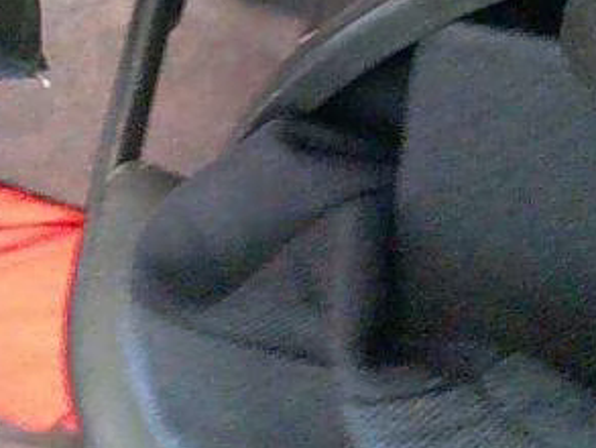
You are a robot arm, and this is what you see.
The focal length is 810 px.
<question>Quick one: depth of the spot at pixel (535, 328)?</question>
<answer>121 mm or so.</answer>
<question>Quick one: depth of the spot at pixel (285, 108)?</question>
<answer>153 mm or so.</answer>
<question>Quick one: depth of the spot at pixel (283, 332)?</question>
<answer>129 mm or so.</answer>
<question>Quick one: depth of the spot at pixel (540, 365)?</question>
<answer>113 mm or so.</answer>
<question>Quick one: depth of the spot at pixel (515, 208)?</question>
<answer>123 mm or so.</answer>
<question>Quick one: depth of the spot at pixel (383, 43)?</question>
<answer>130 mm or so.</answer>
